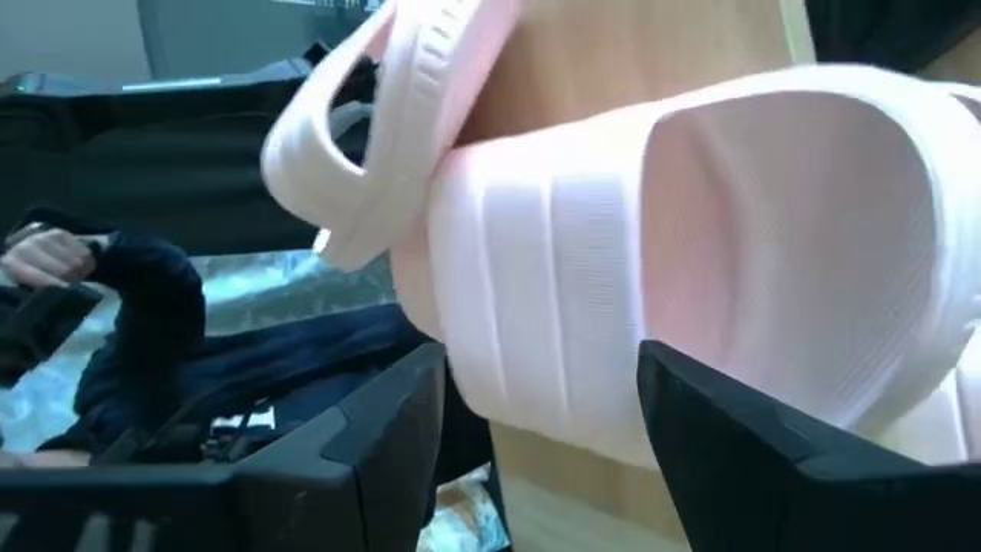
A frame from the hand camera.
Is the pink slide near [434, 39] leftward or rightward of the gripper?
left
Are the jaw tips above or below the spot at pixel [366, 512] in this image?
above
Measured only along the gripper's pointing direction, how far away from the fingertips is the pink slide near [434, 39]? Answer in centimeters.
about 6.5 centimeters
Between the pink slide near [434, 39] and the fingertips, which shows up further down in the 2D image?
the fingertips
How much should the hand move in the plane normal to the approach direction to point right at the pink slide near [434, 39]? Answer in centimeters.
left: 3.0 centimeters, up: 7.0 centimeters
